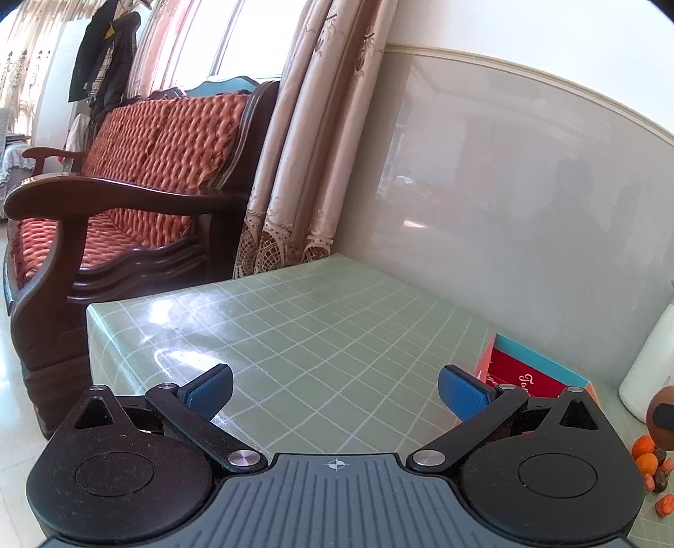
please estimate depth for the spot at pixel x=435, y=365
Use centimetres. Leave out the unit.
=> 37.2
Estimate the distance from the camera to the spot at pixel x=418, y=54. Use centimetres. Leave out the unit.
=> 56.6
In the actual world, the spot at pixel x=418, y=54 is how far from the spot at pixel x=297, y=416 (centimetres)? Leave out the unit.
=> 76.8
